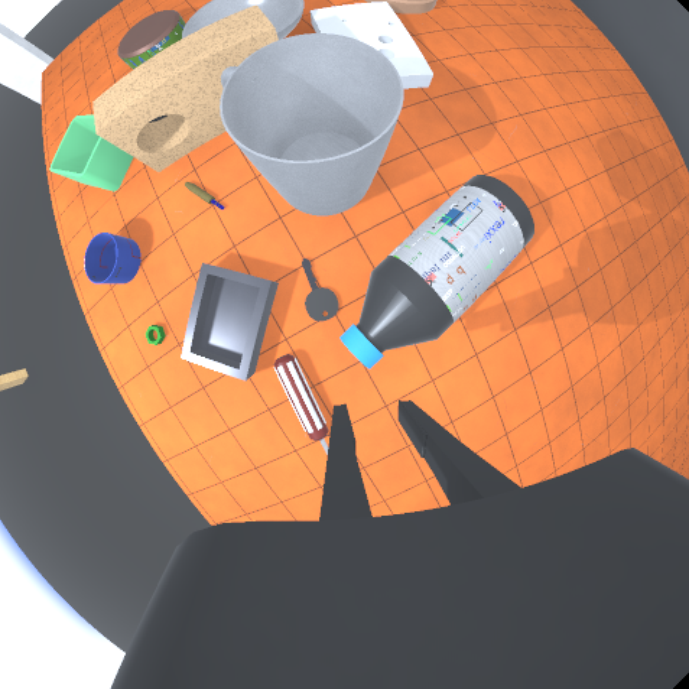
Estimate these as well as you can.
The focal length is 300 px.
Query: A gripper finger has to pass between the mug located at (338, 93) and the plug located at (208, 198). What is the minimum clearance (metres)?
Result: Roughly 0.05 m
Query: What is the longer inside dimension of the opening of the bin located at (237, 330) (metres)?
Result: Roughly 0.06 m
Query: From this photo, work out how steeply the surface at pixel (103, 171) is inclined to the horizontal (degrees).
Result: Roughly 90 deg
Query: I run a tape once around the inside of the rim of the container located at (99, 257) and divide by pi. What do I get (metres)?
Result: Roughly 0.04 m
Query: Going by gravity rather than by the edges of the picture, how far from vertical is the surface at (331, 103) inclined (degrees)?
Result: Roughly 4 deg
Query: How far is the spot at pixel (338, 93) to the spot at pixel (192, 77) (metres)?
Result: Roughly 0.10 m
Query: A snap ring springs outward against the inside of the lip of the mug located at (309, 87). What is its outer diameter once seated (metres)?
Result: Roughly 0.09 m
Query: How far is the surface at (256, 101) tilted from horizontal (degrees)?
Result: Roughly 87 deg
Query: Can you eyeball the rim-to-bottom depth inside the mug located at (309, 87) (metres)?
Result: Roughly 0.11 m
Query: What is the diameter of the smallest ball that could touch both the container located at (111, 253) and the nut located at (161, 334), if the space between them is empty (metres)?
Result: Roughly 0.05 m
